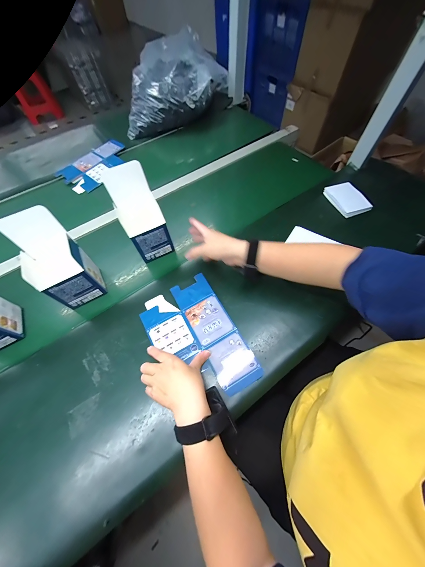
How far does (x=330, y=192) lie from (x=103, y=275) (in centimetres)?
62.6

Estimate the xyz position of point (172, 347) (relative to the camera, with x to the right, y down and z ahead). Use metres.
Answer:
(-0.077, 0.124, 0.399)

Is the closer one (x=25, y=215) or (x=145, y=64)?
(x=25, y=215)

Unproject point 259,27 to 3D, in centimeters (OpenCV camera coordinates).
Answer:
(31.0, -170.3, 137.1)

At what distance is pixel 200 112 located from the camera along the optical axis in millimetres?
711

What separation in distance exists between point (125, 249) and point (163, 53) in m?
0.718

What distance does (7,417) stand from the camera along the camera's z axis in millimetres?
349

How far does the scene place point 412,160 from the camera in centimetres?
94.1

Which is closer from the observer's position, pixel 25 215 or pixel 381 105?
pixel 25 215

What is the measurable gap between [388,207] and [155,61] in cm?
85.7

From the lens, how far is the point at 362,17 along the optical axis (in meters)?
1.026

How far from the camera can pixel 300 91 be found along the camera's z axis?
4.715 ft

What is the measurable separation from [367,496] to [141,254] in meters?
0.487

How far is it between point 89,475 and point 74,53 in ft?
9.057

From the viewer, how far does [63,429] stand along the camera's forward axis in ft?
1.125

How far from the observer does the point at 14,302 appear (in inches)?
16.97

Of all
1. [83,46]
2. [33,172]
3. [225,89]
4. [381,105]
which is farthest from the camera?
[83,46]

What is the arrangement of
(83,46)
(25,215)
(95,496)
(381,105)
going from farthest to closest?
(83,46), (381,105), (25,215), (95,496)

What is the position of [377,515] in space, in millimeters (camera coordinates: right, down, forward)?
(131, 185, 165)

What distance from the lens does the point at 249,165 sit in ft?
2.451

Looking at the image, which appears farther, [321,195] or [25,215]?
[321,195]

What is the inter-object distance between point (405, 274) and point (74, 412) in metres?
0.534

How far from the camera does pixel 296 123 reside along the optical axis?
173.6cm
